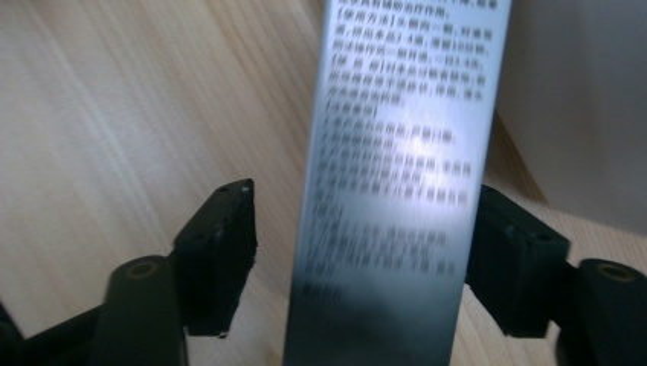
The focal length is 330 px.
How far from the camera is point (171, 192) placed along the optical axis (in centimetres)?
15.5

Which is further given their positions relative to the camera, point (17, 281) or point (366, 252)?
point (17, 281)

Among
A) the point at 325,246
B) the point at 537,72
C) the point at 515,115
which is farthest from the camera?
the point at 515,115

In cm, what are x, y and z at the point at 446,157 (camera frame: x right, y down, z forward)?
(2.8, -0.6, 7.6)

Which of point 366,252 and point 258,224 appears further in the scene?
point 258,224

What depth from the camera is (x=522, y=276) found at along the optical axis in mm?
69

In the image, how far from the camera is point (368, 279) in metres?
0.077

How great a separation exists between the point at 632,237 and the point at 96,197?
0.252 meters

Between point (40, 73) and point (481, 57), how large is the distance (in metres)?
0.184

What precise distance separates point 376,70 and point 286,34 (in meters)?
0.080

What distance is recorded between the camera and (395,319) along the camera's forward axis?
0.071 m

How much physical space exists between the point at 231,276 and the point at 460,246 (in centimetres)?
5.3

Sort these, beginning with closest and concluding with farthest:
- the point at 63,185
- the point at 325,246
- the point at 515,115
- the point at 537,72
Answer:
the point at 325,246 < the point at 537,72 < the point at 515,115 < the point at 63,185

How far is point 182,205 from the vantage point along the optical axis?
155 mm

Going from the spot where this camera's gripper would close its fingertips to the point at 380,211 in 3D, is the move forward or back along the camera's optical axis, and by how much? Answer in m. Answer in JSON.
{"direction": "back", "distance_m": 0.028}

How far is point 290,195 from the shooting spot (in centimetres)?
15.4

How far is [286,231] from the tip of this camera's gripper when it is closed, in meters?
0.053

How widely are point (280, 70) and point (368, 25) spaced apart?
0.079 m

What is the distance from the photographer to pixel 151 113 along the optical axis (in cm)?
15.2

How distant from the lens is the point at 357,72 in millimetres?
83

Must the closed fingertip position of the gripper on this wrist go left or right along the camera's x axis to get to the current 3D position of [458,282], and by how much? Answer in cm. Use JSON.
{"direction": "right", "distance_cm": 2.3}

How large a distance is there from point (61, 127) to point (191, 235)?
0.427 ft

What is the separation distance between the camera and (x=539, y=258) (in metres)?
0.067

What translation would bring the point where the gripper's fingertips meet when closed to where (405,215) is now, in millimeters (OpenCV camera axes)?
(12, 2, -27)

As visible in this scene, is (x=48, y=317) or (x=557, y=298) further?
(x=48, y=317)

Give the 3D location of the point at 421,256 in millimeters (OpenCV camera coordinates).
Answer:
(26, 19, 85)

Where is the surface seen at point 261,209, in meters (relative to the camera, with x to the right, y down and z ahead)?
(-0.029, 0.013, 0.155)
